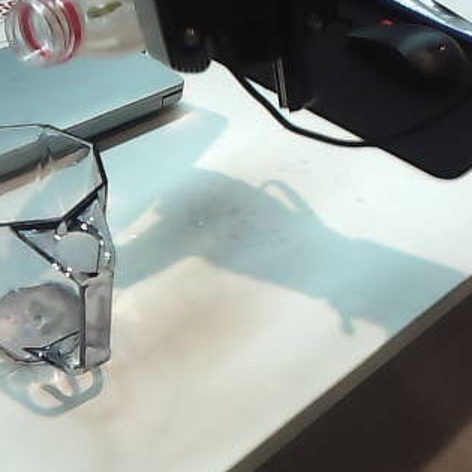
How far away from the viewer does the dark mouse sit in centimetres? -> approximately 56.2 cm
What is the true length of the dark mouse, not its size in pixels in centimetres? -> approximately 9.9 cm
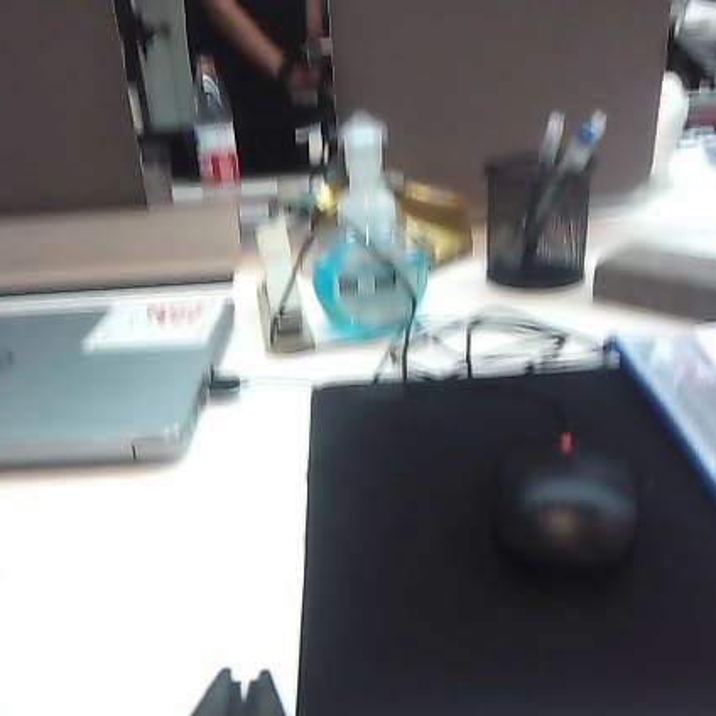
How far away from the viewer does the dark mouse sit in centimetres? -> approximately 32.6 cm
